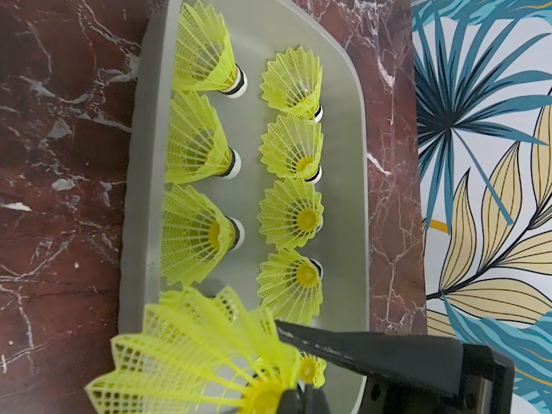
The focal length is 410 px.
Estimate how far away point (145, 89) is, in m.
0.266
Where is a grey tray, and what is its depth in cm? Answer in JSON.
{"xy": [267, 24], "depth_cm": 36.9}
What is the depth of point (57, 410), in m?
0.239
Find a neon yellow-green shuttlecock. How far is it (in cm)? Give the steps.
Location: (291, 203)
Opposite edges: (259, 214), (322, 214)
Size in the image = 322 − 259 = 63 px
Real size ≈ 6.0 cm
Depth = focal length × real size ÷ size in the image = 410 × 6.0 ÷ 63 = 39.0 cm
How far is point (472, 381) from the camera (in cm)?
17.0
